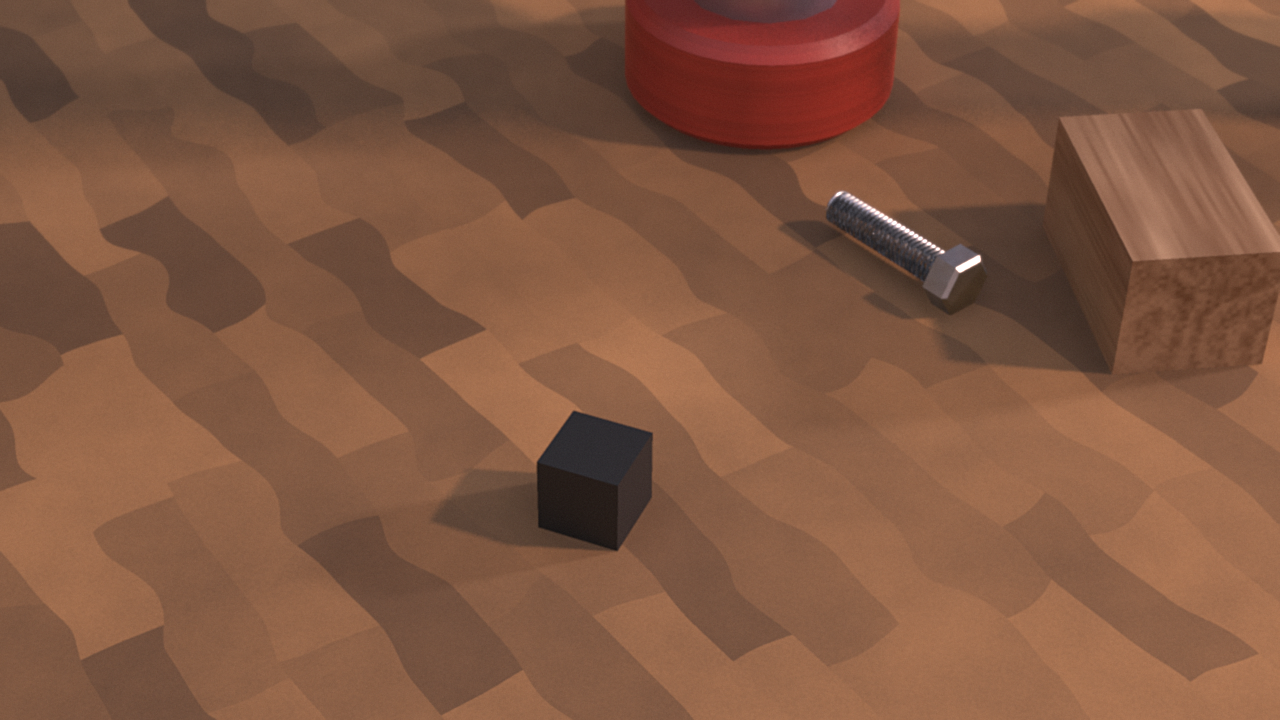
The block near <1162, 241> nearer to the lens than the point at <778, 131>? yep
Work out how far the bolt near <912, 253> is from the camera's viewpoint. Answer in m. No need to be exact. 0.58 m
How far are the bolt near <912, 253> and the block near <1162, 241> from each other (m)? No need to be exact. 0.07 m
